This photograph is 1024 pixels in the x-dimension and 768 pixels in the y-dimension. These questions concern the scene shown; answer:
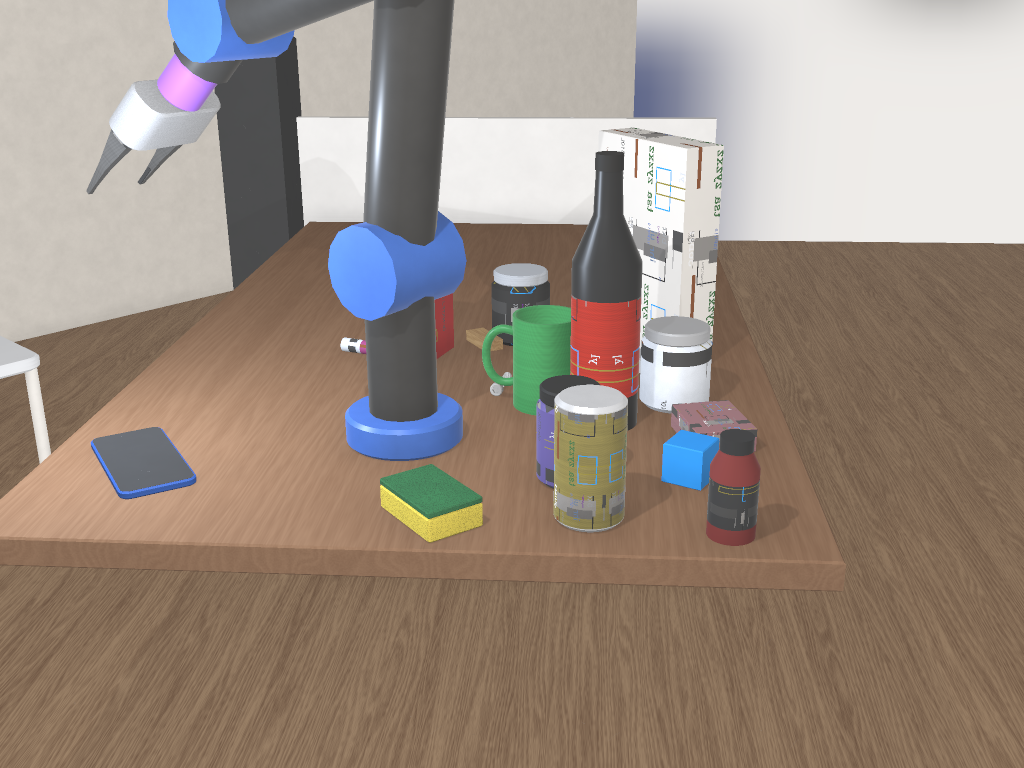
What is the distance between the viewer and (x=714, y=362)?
57.38 inches

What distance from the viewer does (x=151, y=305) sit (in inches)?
178.24

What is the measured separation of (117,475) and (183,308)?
11.708 ft

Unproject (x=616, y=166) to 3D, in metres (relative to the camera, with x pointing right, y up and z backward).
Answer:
(0.108, 0.224, -1.158)

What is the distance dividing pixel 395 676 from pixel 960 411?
210.6 centimetres

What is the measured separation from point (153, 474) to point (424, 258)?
1.140ft

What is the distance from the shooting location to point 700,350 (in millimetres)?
1267

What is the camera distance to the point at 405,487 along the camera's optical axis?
3.424ft

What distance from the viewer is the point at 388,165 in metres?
1.081

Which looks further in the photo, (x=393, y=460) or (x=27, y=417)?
(x=27, y=417)

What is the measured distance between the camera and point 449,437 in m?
1.187

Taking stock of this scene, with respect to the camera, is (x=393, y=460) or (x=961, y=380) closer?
(x=393, y=460)

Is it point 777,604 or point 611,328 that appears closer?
point 611,328

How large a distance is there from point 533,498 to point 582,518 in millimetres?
86

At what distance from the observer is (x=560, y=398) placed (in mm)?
1003

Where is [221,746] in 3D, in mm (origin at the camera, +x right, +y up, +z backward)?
(-515, -643, -1992)

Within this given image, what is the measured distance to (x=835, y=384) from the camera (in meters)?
3.685
